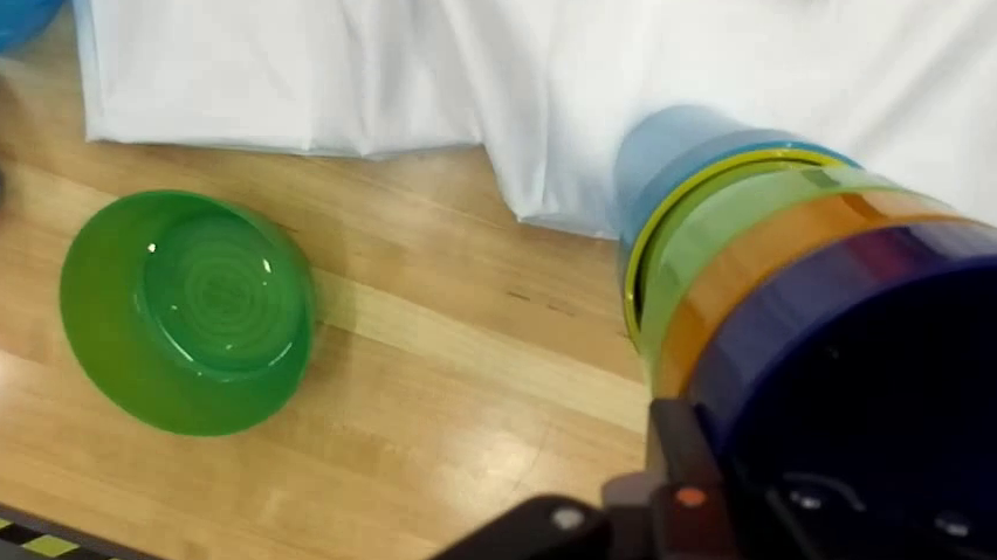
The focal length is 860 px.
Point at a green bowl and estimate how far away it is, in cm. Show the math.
Position in the image: (187, 285)
Edges: (149, 423), (222, 202)
Size in pixels = √((222 - 149)² + (423 - 202)²) = 233 px
True size ≈ 11.5 cm
Distance = focal length · true size / size in pixels = 860 · 11.5 / 233 = 42.4 cm
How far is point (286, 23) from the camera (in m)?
0.392
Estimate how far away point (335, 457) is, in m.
0.471
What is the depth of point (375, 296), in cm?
43.6
